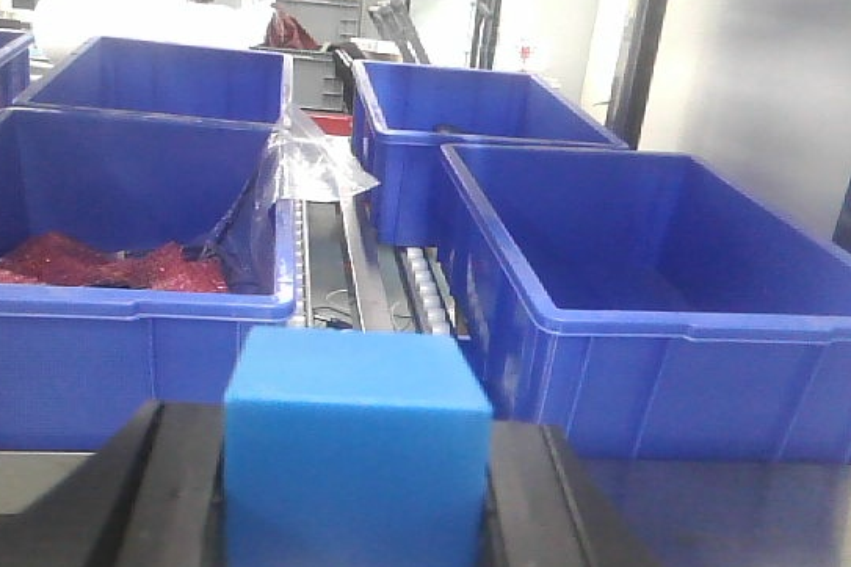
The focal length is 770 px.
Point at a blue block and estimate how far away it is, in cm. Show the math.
Location: (356, 494)
Endpoints: (227, 478), (485, 486)
Span in pixels = sqrt((485 - 227)^2 + (486 - 478)^2) = 258 px
Real span ≈ 3.3 cm
Distance from the camera = focal length * real span / span in pixels = 770 * 3.3 / 258 = 9.8 cm
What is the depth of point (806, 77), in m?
0.975
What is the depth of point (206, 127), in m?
0.965
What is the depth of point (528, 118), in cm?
142.2
